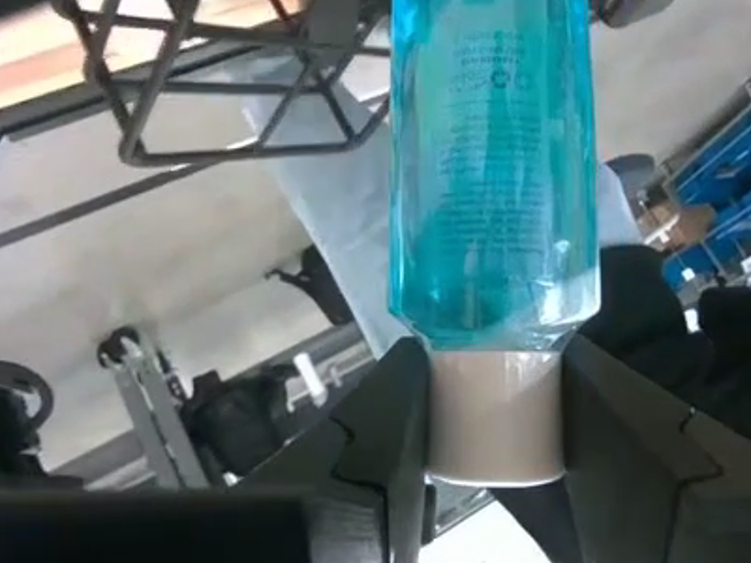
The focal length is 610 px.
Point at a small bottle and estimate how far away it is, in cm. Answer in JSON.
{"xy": [494, 286], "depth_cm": 9.0}
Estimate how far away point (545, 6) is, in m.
0.09
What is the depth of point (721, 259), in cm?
488.4
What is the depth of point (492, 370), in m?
0.09
